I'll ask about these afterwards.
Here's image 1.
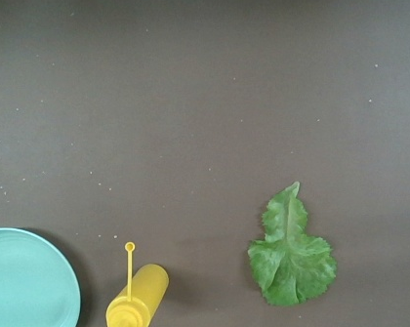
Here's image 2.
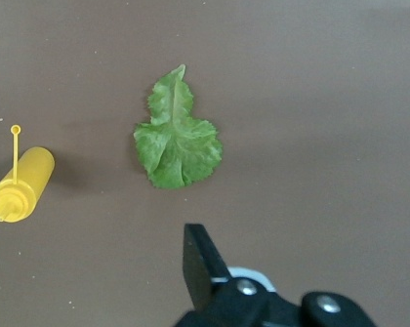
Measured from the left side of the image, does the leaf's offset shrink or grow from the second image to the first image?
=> grow
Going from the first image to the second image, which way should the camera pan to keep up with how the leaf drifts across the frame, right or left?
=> left
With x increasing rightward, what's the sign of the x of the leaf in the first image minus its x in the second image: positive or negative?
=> positive
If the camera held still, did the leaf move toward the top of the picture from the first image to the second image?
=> yes
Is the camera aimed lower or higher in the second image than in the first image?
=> lower
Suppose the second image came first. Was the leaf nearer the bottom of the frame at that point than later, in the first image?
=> no
